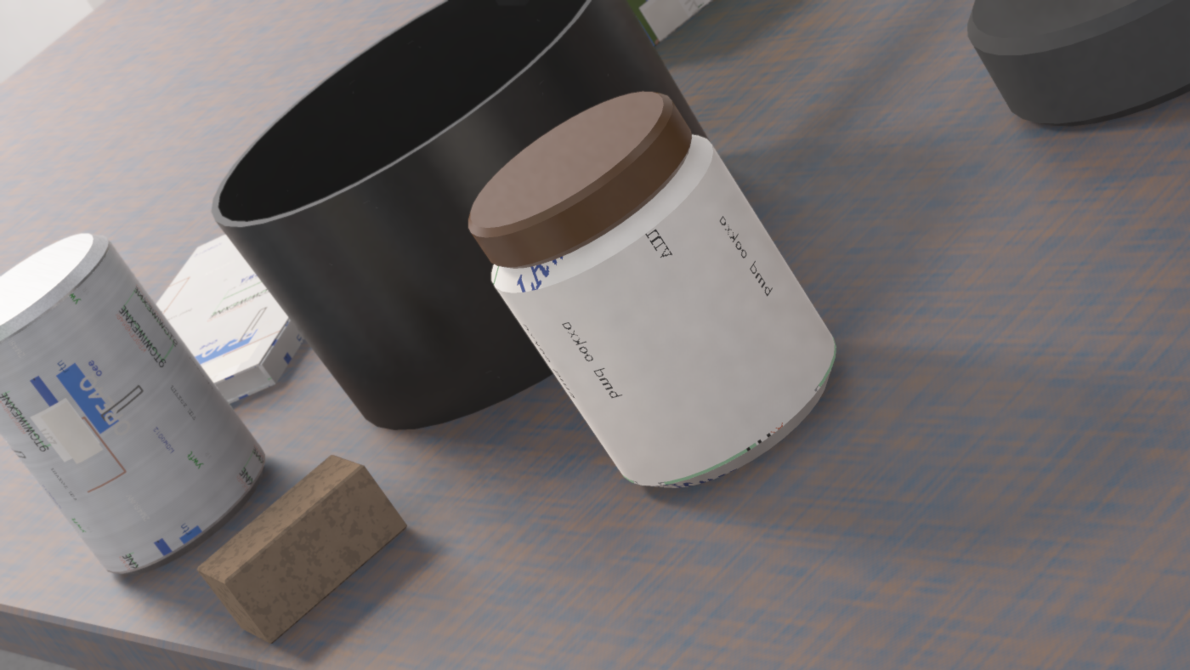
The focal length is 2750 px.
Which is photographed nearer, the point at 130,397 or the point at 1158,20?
the point at 1158,20

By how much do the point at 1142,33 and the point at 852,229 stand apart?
0.12 metres

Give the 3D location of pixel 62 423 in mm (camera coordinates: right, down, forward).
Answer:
(-191, 32, 985)

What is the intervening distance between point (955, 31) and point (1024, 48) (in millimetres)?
147

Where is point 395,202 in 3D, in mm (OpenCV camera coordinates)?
(-67, -45, 929)

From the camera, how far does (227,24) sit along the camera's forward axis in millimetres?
1766

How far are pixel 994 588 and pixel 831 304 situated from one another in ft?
0.69

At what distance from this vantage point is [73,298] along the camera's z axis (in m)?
0.98

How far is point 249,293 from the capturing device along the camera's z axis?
1200mm

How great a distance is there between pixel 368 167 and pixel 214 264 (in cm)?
20.7

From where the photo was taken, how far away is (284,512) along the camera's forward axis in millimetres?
910

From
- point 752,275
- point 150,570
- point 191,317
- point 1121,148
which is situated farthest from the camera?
point 191,317

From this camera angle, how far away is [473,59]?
3.548 feet

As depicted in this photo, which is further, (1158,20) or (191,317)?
(191,317)

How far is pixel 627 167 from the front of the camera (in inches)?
30.68

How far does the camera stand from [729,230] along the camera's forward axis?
797 mm

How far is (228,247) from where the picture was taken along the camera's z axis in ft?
4.20

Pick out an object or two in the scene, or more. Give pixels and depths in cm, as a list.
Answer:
- jar [653, 292]: 78.6 cm
- pot [405, 224]: 93.3 cm
